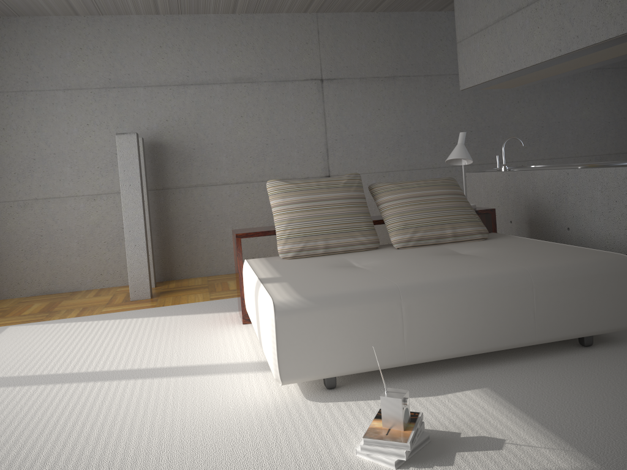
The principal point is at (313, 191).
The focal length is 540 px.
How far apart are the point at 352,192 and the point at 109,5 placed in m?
3.64

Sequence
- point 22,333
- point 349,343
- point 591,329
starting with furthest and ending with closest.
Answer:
point 22,333 > point 591,329 > point 349,343

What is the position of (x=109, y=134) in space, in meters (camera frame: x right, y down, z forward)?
(-2.37, -0.66, 6.27)

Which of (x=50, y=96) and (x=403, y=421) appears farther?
(x=50, y=96)

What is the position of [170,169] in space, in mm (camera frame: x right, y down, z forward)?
(-1698, -260, 6426)

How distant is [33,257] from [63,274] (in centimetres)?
38

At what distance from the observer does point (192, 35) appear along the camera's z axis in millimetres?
6455

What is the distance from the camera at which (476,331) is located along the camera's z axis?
9.58ft

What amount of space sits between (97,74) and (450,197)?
4.29 metres

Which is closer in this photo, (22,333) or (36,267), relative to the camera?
(22,333)

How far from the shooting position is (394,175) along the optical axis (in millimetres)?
7031

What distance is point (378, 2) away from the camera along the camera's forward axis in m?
6.56

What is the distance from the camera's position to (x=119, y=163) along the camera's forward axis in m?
5.40

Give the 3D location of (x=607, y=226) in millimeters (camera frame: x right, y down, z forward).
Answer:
(2265, 270, 4167)

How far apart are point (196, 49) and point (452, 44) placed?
10.9ft

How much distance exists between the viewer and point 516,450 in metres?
2.12

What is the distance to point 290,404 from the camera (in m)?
2.70

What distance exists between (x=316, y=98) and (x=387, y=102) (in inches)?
37.1

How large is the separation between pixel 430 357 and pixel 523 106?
5.48m

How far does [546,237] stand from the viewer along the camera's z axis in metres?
4.91

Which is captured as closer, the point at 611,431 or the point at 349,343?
the point at 611,431

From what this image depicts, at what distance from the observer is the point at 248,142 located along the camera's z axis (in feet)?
21.7

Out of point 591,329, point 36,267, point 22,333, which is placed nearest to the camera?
point 591,329
